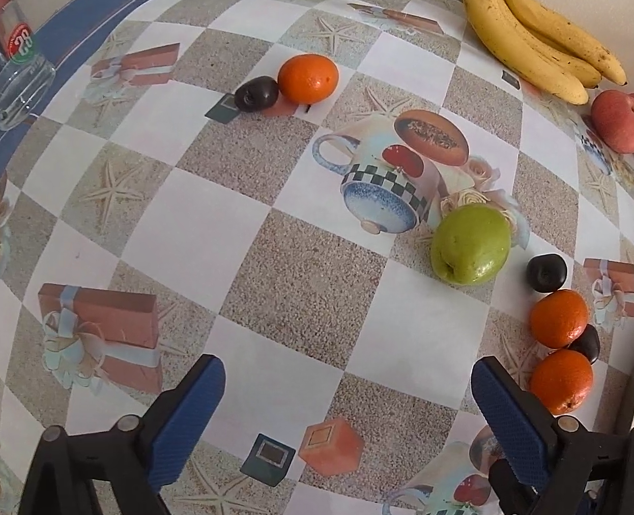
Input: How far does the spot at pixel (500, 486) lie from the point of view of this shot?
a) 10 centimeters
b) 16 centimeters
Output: a)
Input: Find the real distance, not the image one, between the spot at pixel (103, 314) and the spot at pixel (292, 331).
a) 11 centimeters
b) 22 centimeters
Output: a)
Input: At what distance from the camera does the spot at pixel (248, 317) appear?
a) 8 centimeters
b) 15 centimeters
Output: b)
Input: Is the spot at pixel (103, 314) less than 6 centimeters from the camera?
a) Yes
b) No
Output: b)
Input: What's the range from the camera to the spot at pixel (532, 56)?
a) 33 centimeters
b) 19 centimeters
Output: b)
